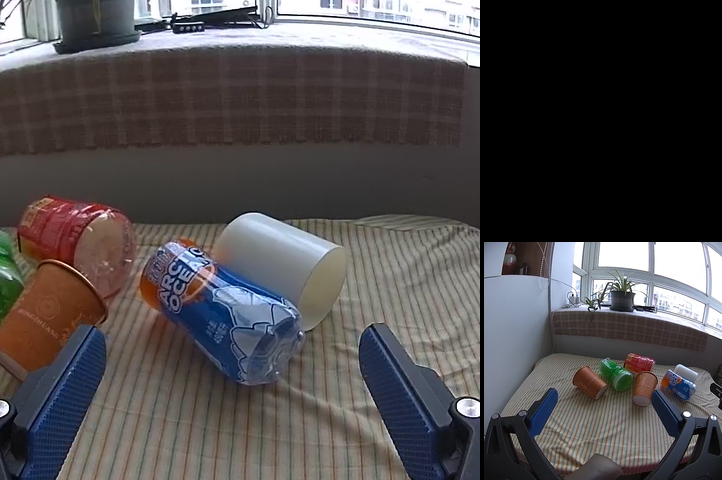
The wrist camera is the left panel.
| pixel <363, 449> distance from viewpoint | 21.9 cm. |
| pixel <172, 425> depth (from camera) | 24.1 cm. |
| closer to viewer pixel <399, 153> vs the blue cup at <222, 309> | The blue cup at <222, 309>. |
| pixel <283, 347> vs pixel <268, 257> closest | Pixel <283, 347>. |
| pixel <160, 13> depth (from camera) | 108.8 cm. |
| pixel <195, 277> depth from viewpoint | 27.9 cm. |
